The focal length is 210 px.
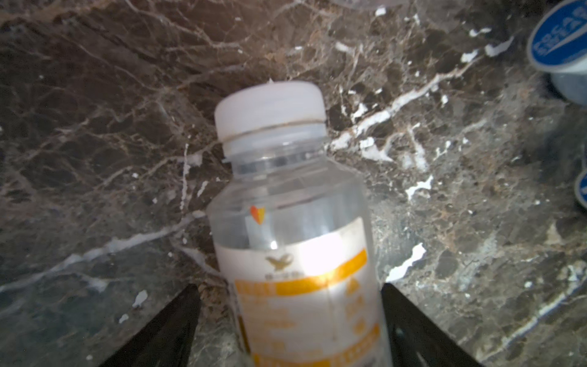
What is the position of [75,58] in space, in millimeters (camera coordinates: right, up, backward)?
(-94, 49, -91)

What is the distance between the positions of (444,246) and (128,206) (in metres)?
0.178

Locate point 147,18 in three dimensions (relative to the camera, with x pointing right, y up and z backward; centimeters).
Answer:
(-6.5, 6.8, -9.5)

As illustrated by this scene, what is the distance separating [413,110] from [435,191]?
0.047 meters

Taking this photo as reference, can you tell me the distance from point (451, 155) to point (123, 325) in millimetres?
199

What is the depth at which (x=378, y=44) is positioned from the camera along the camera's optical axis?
11.3cm

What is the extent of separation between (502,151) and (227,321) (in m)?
0.190

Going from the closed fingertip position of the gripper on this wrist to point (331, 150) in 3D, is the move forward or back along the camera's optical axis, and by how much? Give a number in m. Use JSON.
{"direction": "forward", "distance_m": 0.018}

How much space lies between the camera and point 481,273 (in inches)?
5.26

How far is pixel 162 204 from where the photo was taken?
0.101m

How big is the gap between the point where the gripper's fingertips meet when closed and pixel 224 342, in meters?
0.049

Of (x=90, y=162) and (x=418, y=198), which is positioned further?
(x=418, y=198)

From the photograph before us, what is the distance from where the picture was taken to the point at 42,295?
9.6 cm

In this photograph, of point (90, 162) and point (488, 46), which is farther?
point (488, 46)

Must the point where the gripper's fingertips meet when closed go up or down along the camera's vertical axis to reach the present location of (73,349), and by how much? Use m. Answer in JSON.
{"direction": "down", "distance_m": 0.027}

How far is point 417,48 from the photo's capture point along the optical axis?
11.6cm

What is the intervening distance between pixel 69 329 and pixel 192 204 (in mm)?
80

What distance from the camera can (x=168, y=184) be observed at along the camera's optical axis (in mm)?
101

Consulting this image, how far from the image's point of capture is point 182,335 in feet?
0.265

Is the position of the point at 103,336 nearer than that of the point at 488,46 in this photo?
Yes

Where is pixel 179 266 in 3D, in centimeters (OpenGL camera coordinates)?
(-5.5, -4.2, -10.4)

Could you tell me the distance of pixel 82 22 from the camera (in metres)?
0.091

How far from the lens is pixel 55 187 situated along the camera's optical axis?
0.093 m

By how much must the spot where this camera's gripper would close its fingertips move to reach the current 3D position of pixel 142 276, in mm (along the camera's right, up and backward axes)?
(-71, 5, -8)

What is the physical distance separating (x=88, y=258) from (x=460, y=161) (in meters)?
0.207
